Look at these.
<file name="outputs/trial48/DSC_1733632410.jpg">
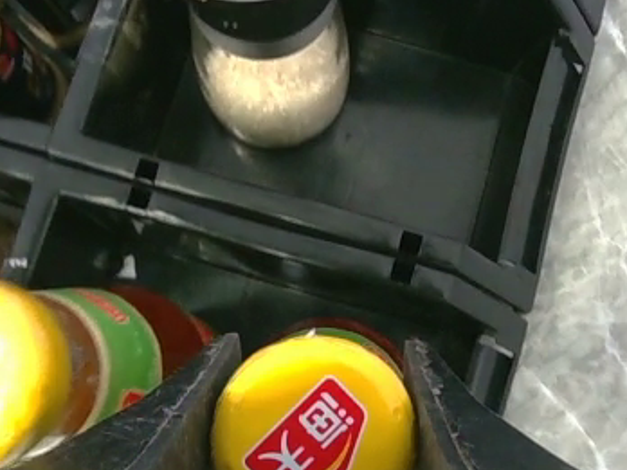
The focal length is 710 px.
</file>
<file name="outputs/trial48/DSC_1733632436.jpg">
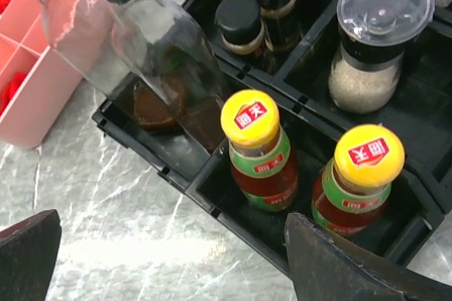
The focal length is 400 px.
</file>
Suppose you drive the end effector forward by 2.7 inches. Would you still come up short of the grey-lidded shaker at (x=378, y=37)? yes
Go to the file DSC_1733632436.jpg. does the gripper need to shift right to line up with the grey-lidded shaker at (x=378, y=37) yes
